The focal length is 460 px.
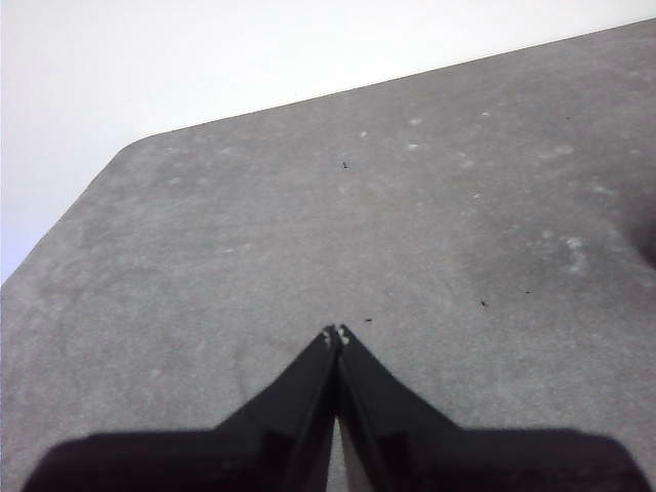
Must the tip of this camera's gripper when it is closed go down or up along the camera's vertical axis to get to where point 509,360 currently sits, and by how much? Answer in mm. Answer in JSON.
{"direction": "down", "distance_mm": 32}

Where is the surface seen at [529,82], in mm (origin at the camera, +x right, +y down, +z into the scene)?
(246, -209, 596)

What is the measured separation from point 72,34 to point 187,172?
0.924ft

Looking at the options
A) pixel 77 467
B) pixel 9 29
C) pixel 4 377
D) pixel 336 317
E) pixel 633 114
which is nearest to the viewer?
pixel 77 467

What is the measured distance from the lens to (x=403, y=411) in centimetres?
8.5

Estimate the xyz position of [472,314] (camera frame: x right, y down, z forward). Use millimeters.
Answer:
(84, 42, 288)

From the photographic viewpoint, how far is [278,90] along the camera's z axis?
72.8 centimetres

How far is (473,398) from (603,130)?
0.336 m

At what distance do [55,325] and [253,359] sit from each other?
18.9 cm

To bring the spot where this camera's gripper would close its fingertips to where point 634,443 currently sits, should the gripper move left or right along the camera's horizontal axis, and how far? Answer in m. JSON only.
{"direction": "right", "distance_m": 0.130}

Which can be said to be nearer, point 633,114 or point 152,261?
point 152,261

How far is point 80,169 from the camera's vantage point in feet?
2.508

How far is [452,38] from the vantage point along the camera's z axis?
0.716 metres

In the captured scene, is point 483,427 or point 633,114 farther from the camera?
point 633,114

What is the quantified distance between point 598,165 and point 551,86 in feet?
0.701

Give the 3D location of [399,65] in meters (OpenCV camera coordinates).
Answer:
(0.099, -0.284, 0.729)

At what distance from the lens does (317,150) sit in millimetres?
564

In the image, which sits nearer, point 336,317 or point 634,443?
point 634,443

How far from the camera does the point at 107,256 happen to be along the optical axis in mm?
451

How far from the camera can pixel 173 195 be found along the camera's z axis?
543 mm

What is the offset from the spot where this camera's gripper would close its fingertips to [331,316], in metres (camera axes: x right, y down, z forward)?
(-0.004, 0.017, 0.190)

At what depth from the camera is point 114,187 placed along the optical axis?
1.991ft

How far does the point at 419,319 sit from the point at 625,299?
0.118 meters

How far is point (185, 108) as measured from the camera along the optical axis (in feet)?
2.387

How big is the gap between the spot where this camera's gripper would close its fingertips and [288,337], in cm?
18.7

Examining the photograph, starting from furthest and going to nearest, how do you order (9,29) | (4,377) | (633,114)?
(9,29) > (633,114) > (4,377)

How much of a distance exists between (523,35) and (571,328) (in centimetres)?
61.5
